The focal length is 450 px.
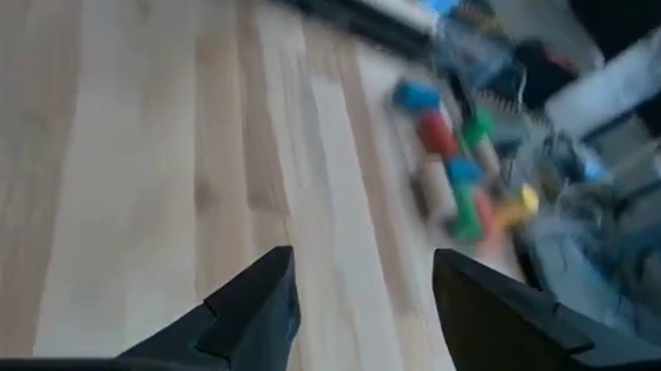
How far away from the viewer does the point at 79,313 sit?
0.821ft

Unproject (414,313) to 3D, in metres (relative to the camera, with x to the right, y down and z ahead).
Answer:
(0.076, 0.116, 0.403)

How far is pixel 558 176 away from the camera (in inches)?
116.65

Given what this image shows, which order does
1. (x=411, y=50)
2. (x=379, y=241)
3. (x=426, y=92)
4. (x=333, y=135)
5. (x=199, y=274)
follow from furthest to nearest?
(x=411, y=50) → (x=426, y=92) → (x=333, y=135) → (x=379, y=241) → (x=199, y=274)

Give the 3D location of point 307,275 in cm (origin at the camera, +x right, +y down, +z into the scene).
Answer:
(-1.9, 7.2, 35.6)

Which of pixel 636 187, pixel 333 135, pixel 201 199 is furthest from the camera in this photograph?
pixel 636 187

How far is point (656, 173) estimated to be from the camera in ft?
9.437

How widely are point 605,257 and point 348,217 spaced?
3025 millimetres

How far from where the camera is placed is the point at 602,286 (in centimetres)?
264.0

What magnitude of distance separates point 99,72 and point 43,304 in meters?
0.182

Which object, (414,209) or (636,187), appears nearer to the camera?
(414,209)

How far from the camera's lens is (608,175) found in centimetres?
313.2

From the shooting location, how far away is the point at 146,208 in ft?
1.005

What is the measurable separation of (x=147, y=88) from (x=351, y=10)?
333 mm

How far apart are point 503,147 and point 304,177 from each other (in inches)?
13.66

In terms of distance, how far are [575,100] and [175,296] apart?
13.160 ft

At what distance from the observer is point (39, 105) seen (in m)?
0.298

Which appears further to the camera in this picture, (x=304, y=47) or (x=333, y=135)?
(x=304, y=47)

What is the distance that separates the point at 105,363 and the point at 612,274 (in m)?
3.343

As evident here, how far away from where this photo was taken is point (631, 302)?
2.736m

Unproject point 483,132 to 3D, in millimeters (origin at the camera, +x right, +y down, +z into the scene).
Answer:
(188, -65, 552)

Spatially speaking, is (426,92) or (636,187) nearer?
(426,92)

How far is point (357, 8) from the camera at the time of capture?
607 millimetres
